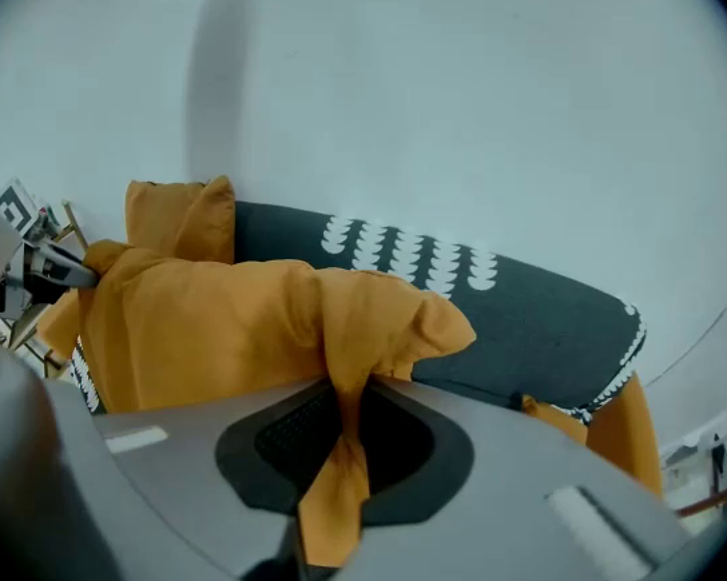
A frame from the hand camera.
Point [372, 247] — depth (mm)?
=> about 341 mm
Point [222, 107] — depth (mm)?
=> about 282 mm
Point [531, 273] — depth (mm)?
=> about 294 mm
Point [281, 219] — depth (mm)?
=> about 380 mm
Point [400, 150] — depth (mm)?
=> about 271 mm
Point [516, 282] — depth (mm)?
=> about 295 mm
